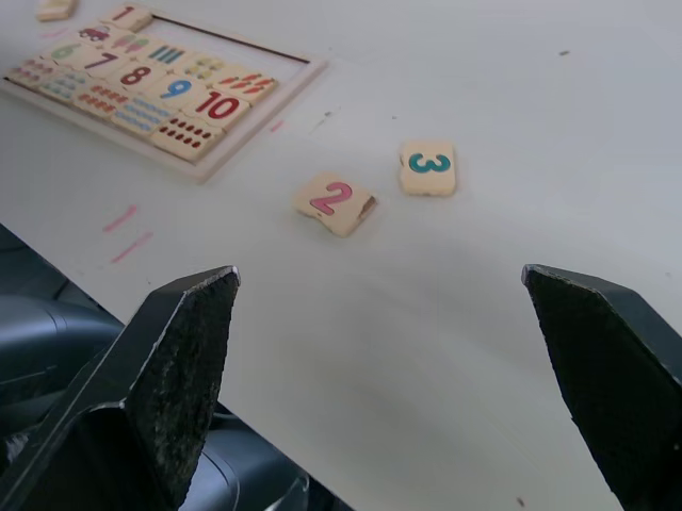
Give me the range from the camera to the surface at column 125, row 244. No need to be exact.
From the viewpoint of this photo, the surface at column 125, row 244 is 20cm away.

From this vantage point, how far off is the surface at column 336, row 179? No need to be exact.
The scene depth at the surface at column 336, row 179 is 22cm.

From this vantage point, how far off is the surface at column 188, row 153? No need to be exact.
The depth of the surface at column 188, row 153 is 23cm.

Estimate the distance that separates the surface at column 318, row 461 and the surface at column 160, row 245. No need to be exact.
Measured point to point, the surface at column 318, row 461 and the surface at column 160, row 245 are 12cm apart.

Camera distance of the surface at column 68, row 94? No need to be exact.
The camera is separated from the surface at column 68, row 94 by 27cm.

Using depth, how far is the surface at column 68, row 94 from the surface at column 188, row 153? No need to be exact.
In the real scene, the surface at column 68, row 94 and the surface at column 188, row 153 are separated by 11cm, point to point.

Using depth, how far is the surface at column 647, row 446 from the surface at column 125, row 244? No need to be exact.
The surface at column 647, row 446 and the surface at column 125, row 244 sit about 21cm from each other.

